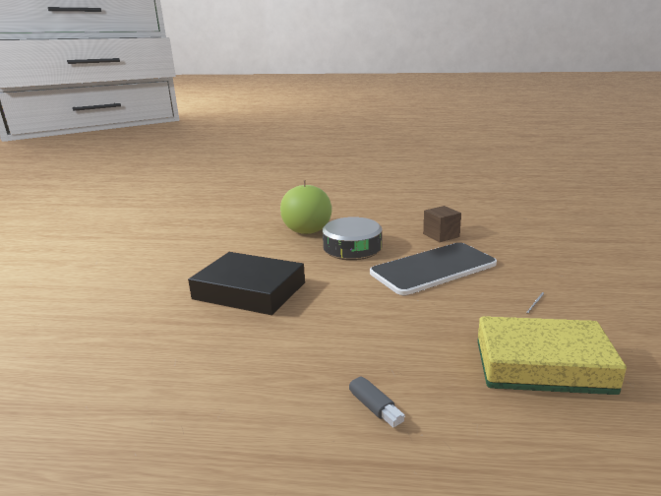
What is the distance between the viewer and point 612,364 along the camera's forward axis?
392 millimetres

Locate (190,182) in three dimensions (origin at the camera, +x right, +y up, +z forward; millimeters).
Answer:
(-296, 139, 1056)

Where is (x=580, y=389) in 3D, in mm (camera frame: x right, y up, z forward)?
(214, -121, 404)

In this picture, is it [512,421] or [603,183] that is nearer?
[512,421]

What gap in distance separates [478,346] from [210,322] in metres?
0.28

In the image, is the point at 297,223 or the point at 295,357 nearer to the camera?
the point at 295,357

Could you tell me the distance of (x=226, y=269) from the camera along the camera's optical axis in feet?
1.95

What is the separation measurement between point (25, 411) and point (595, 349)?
48.8cm

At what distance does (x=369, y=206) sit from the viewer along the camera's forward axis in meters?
0.88

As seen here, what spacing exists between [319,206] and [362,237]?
4.08 inches

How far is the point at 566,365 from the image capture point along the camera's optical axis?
0.40 m

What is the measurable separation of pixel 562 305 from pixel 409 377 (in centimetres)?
22.1

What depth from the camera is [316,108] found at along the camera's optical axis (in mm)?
2030

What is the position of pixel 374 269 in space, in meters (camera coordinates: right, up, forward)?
(0.056, -0.027, 0.623)

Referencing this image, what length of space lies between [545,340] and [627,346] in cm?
10.4

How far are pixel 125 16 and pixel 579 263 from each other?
158.8cm

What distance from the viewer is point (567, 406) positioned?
392 mm

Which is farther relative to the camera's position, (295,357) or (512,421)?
(295,357)

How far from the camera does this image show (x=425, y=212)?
0.73 m

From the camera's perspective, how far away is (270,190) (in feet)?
3.23

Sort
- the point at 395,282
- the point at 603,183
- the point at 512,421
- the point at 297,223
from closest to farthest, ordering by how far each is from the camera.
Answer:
the point at 512,421
the point at 395,282
the point at 297,223
the point at 603,183

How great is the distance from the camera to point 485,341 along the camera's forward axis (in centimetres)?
43.5

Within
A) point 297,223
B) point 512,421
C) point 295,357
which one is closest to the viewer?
point 512,421
